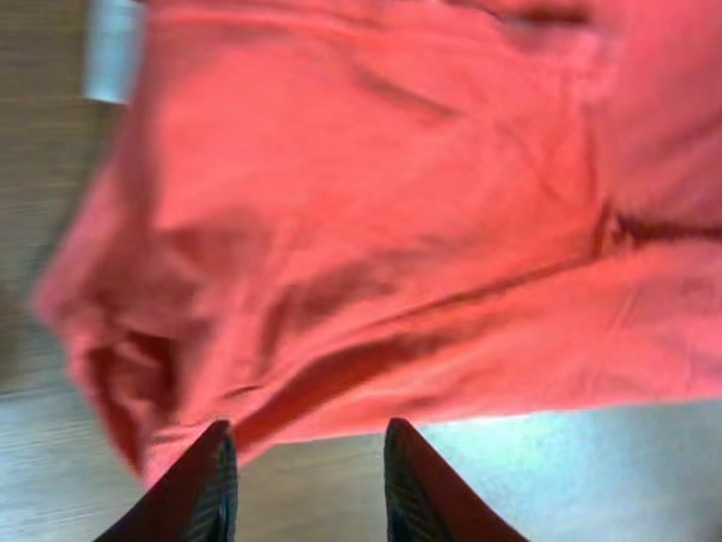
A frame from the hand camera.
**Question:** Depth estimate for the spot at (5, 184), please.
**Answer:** approx. 6.3 inches

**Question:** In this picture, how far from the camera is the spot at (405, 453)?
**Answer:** approx. 3.1 inches

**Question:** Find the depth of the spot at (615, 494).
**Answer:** approx. 13.8 inches

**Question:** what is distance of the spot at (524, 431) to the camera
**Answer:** approx. 11.6 inches

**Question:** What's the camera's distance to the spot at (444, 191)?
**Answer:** approx. 8.7 inches

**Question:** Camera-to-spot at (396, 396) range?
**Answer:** approx. 9.7 inches

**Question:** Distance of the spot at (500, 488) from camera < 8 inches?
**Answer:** no

